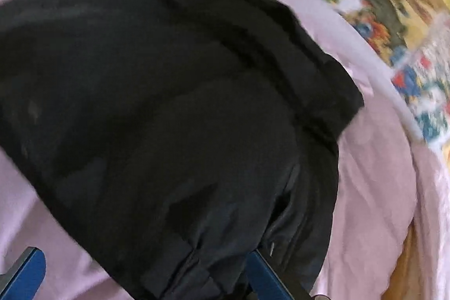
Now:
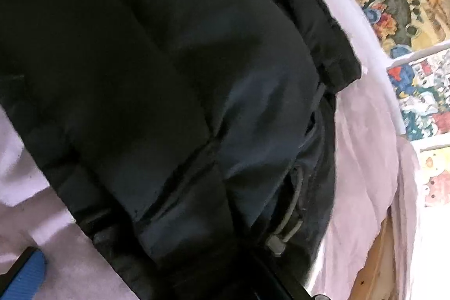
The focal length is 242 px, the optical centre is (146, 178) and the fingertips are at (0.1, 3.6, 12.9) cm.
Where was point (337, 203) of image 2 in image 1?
[346, 241]
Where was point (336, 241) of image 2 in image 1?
[346, 275]
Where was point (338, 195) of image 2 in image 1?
[347, 234]
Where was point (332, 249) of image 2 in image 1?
[342, 284]
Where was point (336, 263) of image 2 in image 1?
[348, 299]
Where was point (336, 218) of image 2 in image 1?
[346, 255]
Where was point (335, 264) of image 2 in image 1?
[347, 296]
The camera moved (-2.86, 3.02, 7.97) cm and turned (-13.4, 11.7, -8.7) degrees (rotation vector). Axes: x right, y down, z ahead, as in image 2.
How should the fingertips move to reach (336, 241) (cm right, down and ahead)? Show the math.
Match in image 1: (346, 275)
Lens distortion: too large to triangulate
Depth: about 21.2 cm
Right of the camera: about 22.3 cm
Down from the camera: about 7.4 cm
Offset = (right, down, depth) - fingertips = (22.3, 7.4, 21.2) - (0.1, 3.6, 12.9) = (22.2, 3.8, 8.3) cm
Is that point where the fingertips would close? no
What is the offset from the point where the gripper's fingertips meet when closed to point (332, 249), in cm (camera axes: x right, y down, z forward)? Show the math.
Match in image 1: (342, 284)
Lens distortion: too large to triangulate
Depth: about 20.6 cm
Right of the camera: about 21.2 cm
Down from the camera: about 8.1 cm
Offset = (right, down, depth) - fingertips = (21.2, 8.1, 20.6) - (0.1, 3.6, 12.9) = (21.1, 4.5, 7.7) cm
Is that point where the fingertips would close? no
